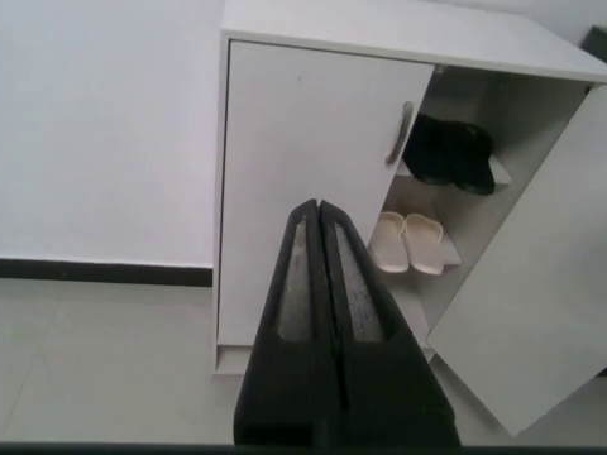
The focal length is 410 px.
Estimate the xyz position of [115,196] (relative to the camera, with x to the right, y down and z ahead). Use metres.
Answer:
(-0.402, -0.066, 0.870)

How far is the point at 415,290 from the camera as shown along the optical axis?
1017mm

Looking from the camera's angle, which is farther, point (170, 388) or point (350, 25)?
point (170, 388)

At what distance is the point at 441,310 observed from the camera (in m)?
0.879

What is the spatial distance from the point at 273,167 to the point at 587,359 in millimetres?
544

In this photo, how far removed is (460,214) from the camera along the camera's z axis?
2.769 ft

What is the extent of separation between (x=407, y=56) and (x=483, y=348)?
0.573m

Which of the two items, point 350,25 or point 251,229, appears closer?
point 350,25

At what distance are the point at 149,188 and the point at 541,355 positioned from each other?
79.2cm

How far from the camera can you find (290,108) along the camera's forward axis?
0.478 meters

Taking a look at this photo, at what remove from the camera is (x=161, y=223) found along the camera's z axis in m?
0.932

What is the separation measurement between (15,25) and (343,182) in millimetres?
572

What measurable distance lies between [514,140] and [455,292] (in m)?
0.309

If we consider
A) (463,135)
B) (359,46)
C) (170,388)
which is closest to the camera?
(359,46)

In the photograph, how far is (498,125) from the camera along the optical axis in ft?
2.413

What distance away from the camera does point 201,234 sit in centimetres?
96.7

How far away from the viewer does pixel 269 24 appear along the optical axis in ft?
1.421

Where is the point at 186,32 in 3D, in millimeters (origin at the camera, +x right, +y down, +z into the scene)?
(-190, -317, 665)

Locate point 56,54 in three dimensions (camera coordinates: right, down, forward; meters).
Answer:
(-0.409, -0.285, 0.666)

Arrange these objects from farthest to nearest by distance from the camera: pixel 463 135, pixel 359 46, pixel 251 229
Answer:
pixel 463 135, pixel 251 229, pixel 359 46

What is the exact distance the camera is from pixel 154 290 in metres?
1.046

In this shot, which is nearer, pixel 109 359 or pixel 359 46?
pixel 359 46

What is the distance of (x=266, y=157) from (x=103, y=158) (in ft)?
1.495
